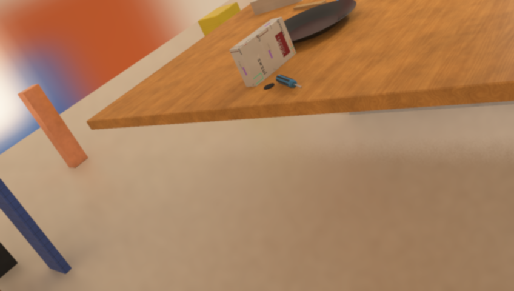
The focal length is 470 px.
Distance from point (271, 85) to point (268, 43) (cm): 10.8 centimeters
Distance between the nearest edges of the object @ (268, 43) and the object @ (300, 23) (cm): 1.7 centimeters
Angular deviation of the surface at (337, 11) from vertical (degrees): 71°
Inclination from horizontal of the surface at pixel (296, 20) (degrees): 22°
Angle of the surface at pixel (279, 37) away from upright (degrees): 0°
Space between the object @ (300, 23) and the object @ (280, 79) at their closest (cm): 16.7 centimeters
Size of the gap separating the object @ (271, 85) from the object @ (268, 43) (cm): 2.9 centimeters
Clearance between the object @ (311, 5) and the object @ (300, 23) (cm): 8.0 centimeters
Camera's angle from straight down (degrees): 65°
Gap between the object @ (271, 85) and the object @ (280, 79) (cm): 0.8 centimeters
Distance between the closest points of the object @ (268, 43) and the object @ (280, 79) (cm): 5.4 centimeters
